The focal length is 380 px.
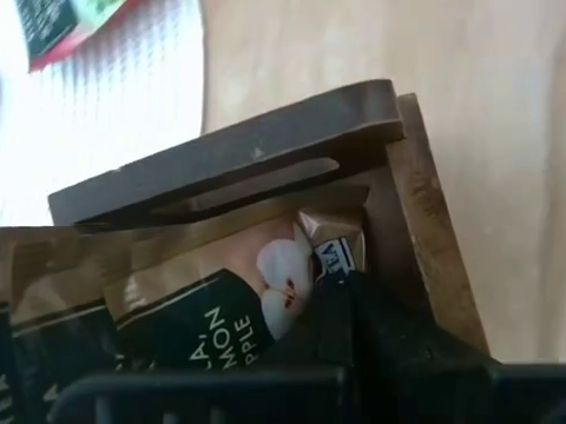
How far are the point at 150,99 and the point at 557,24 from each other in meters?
0.119

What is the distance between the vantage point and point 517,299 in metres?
0.099

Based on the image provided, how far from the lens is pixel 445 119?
10.2 cm

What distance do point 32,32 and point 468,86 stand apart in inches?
5.73

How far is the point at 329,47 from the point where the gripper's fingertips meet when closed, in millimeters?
68

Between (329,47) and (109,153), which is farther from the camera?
(109,153)

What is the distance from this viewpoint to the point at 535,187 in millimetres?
96

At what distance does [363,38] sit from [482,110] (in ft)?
0.126

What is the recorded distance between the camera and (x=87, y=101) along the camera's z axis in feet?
0.442

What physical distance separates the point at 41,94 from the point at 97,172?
0.115 ft

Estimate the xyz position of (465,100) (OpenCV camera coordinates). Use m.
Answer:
(0.049, -0.030, 0.100)

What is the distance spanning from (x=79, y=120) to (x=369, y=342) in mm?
122

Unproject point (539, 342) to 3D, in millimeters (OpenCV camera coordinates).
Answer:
(70, 36, 98)

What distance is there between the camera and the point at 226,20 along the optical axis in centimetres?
11.8

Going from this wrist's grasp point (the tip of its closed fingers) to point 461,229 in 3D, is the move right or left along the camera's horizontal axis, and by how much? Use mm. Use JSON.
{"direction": "right", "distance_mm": 32}

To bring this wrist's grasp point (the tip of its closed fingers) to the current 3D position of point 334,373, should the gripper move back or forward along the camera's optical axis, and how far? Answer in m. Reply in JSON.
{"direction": "back", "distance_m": 0.074}

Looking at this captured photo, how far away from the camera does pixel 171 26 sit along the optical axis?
0.404ft

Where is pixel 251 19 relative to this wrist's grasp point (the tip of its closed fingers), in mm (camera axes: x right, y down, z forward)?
(-26, -78, 7)

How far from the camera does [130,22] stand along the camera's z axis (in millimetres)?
127

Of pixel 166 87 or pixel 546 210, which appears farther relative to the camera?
pixel 166 87

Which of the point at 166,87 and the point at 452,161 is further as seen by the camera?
the point at 166,87

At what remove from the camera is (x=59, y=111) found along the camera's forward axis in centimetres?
13.9

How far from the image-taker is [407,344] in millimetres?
63

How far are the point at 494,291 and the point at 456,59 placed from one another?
0.064 m

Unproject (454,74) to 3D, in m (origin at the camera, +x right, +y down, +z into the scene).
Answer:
(0.046, -0.037, 0.100)
